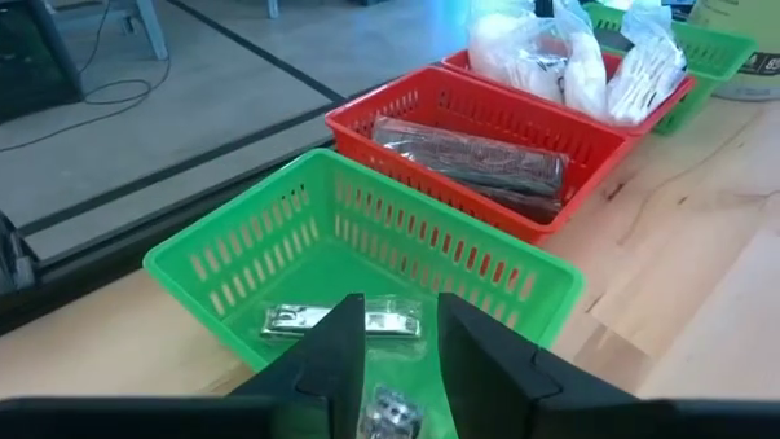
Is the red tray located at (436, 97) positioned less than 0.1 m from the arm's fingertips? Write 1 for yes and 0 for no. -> 0
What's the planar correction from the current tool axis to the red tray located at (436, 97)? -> right 0.041 m; up 0.045 m
